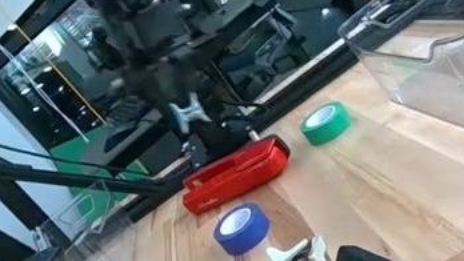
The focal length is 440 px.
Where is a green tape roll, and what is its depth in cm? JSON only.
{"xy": [326, 123], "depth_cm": 54.9}
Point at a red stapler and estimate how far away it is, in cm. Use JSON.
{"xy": [252, 167], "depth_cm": 57.9}
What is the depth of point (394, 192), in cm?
39.4
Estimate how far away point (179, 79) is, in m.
0.514
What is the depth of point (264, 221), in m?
0.490
